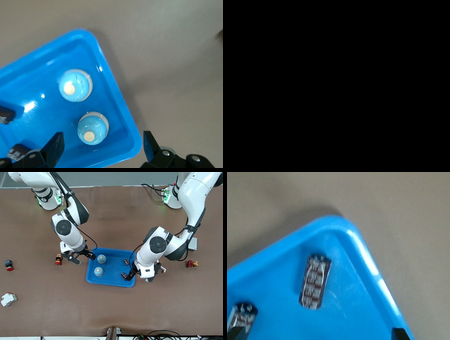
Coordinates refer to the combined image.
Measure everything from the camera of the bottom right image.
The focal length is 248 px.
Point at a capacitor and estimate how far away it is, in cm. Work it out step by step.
Location: (243, 317)
Endpoints: (229, 316), (252, 325)
Size in the image = √((252 − 229)² + (325 − 316)²) = 25 px
Real size ≈ 2.8 cm
Distance = focal length × real size ÷ size in the image = 248 × 2.8 ÷ 25 = 27.8 cm
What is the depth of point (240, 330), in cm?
14.4
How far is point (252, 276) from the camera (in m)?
0.300
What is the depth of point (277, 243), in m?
0.264
